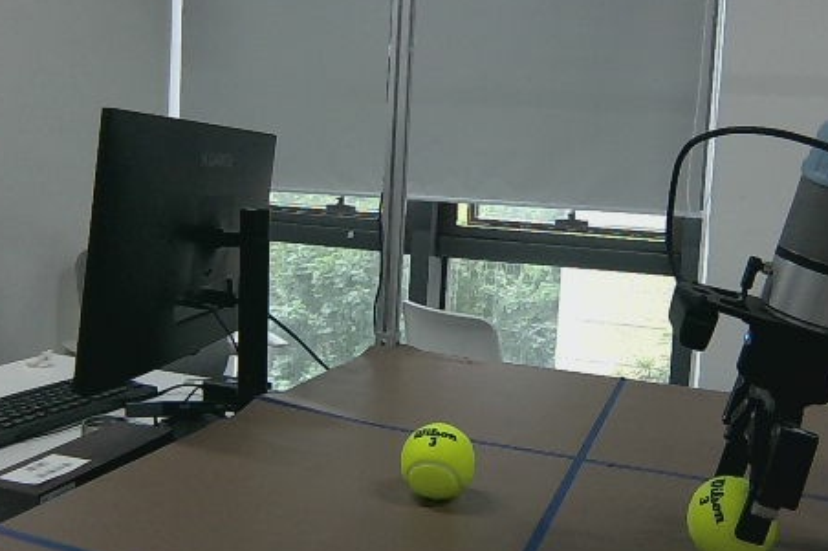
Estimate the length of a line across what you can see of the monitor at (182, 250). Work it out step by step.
Real span ~ 31.1 cm
Edge pixels: (172, 360), (195, 122)
Span in the image = sqrt((195 - 172)**2 + (360 - 122)**2) = 239 px
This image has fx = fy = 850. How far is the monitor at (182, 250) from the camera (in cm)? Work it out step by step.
Distance = focal length * real span / span in the image = 850 * 31.1 / 239 = 110.6 cm
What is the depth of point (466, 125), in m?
2.602
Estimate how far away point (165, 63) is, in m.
2.775
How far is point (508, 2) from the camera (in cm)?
253.5
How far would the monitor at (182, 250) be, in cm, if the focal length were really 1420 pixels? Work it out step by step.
Distance = focal length * real span / span in the image = 1420 * 31.1 / 239 = 184.8 cm
